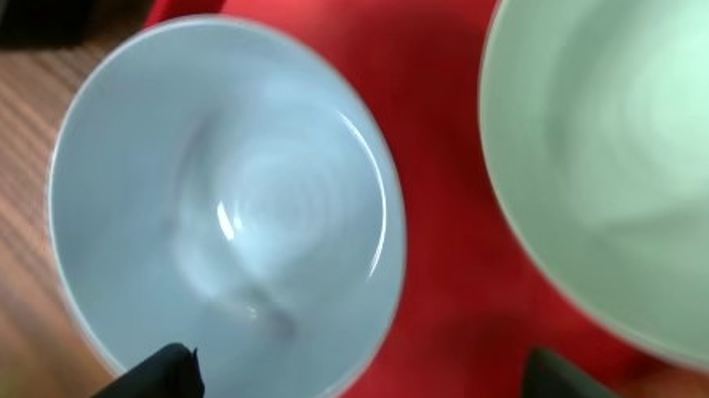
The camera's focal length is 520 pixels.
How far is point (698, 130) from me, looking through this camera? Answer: approximately 143 millimeters
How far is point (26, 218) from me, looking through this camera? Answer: approximately 234 millimeters
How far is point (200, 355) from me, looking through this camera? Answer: approximately 179 millimeters
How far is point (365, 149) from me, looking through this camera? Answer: approximately 170 millimeters
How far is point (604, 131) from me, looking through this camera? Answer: approximately 151 millimeters
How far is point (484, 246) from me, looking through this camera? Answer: approximately 168 millimeters
